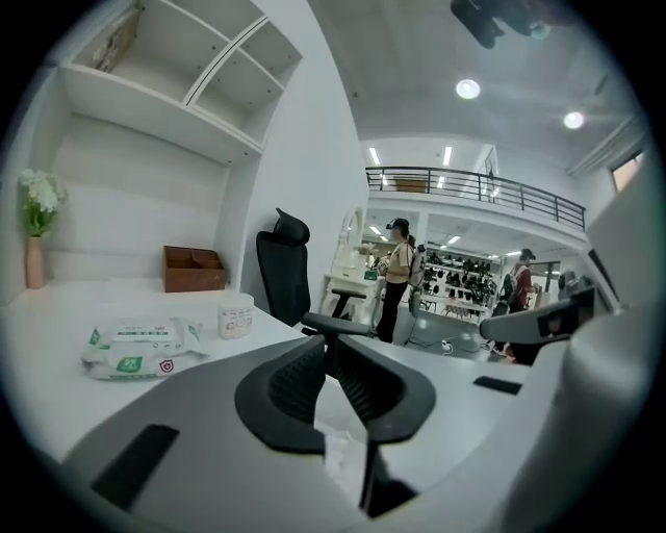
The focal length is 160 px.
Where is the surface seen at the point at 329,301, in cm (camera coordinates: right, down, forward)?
(-2.1, 37.3, 151.9)

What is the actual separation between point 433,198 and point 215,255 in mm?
4201

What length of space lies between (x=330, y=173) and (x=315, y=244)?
61.8 centimetres

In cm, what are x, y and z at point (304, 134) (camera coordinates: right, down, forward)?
(-17.6, -83.9, 84.3)

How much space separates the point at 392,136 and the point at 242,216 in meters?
4.687

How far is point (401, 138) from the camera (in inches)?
131.17

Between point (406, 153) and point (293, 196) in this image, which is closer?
point (293, 196)

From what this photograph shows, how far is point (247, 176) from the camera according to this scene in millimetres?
473

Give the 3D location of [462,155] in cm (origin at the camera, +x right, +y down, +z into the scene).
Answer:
(356.4, -294.3, 300.2)

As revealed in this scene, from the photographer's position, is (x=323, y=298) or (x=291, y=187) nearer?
(x=291, y=187)

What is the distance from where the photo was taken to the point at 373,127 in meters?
3.271

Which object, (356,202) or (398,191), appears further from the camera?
(398,191)

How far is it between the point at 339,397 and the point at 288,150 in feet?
3.582

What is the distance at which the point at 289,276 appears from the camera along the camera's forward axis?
0.843 metres

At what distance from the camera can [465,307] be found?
3.072m

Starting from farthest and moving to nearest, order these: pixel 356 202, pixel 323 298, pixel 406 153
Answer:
pixel 406 153 > pixel 356 202 > pixel 323 298

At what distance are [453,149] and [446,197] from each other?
160.0 centimetres

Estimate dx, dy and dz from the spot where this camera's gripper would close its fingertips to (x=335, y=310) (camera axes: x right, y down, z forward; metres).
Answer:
(0.021, 0.275, 0.954)

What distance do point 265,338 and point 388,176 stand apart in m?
4.673

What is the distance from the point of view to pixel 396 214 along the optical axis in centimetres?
391.1

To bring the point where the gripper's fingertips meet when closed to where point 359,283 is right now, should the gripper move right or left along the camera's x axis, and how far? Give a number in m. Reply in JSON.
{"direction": "right", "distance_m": 0.236}

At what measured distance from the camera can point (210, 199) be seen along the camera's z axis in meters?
0.518

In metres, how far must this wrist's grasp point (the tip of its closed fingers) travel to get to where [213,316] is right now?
0.361

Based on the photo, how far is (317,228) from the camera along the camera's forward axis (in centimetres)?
121.4

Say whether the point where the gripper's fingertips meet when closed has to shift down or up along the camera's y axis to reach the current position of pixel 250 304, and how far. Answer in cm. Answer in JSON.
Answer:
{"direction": "down", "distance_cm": 3.1}

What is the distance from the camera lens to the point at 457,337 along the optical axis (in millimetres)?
2041

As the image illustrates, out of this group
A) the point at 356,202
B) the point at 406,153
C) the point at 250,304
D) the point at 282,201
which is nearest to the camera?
the point at 250,304
